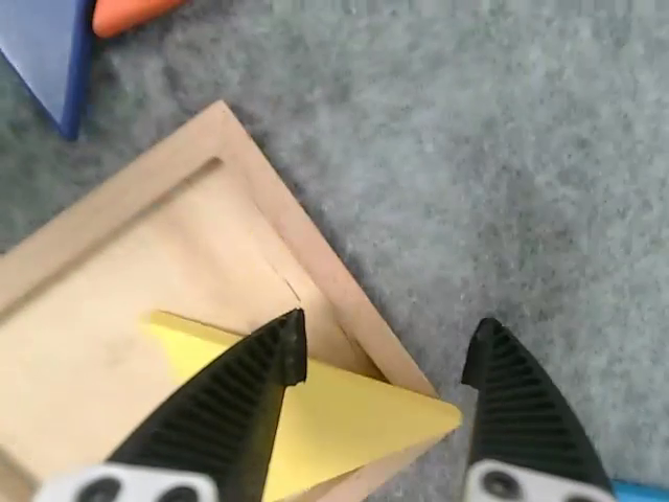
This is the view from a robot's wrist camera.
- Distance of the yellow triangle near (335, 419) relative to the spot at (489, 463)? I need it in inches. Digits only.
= 2.8
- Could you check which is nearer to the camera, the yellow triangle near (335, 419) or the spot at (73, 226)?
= spot at (73, 226)
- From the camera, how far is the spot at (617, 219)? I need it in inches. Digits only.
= 6.2
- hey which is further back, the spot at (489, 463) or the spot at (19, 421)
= spot at (19, 421)
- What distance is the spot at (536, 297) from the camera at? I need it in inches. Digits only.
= 6.2
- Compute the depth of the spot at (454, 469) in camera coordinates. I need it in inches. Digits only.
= 6.5
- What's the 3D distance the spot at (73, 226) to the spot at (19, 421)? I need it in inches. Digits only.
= 2.4
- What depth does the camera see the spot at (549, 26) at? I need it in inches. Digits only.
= 5.6
